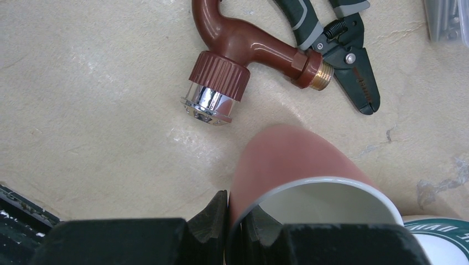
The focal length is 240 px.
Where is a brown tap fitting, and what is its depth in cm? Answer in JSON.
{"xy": [240, 43], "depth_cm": 15.3}
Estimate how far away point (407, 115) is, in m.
0.202
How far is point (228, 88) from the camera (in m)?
0.151
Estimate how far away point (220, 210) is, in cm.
10.5
